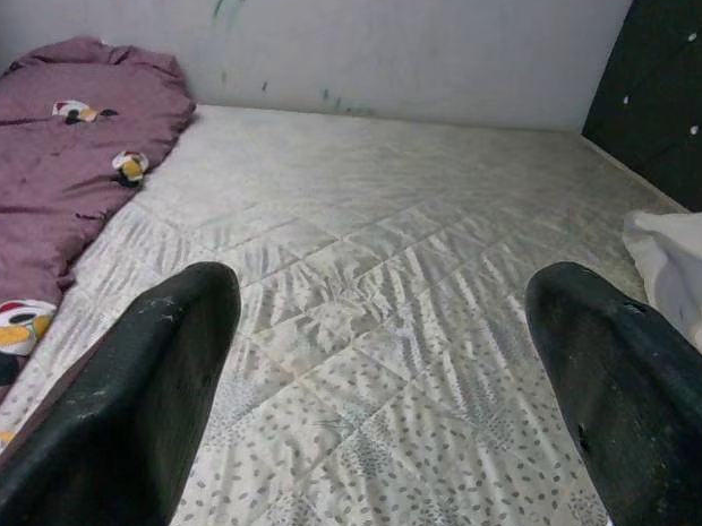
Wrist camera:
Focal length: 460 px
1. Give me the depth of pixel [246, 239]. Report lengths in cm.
77.2 cm.
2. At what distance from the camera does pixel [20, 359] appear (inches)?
20.4 in.
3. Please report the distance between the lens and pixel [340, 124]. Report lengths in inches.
50.5 in.
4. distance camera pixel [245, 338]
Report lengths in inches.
23.2 in.
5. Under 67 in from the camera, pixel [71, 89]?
Yep.
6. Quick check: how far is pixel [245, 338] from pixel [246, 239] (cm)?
23.2 cm.
